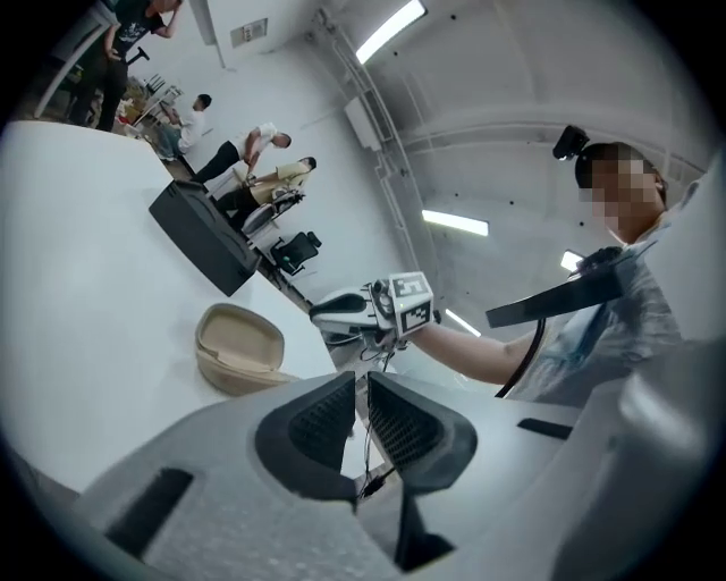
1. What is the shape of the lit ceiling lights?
Long and rectangular
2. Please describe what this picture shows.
A wide-angle view from a gripper shows a white table with several objects on it, a person holding a device with square markers, and other people in the background of a white room.
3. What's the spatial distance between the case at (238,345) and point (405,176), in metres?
About 3.39 m
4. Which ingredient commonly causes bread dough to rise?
Yeast
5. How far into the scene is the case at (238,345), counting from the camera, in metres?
About 0.24 m
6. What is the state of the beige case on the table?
The beige case is open.
